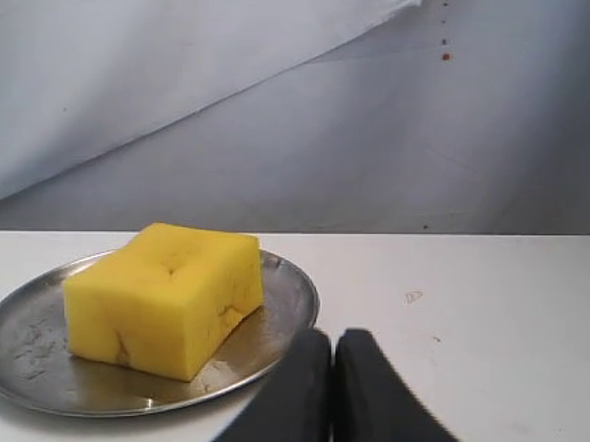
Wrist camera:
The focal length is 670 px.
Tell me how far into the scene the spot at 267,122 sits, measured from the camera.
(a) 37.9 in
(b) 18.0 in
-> (a)
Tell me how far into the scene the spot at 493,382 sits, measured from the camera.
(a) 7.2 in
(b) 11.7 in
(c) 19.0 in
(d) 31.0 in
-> (c)
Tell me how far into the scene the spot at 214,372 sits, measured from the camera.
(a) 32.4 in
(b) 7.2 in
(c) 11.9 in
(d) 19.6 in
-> (d)
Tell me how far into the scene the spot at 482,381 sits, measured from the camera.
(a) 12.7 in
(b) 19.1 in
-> (b)
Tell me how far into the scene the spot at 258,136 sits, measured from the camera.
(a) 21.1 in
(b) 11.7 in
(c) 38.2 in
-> (c)
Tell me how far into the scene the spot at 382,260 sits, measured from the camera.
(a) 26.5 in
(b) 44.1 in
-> (a)
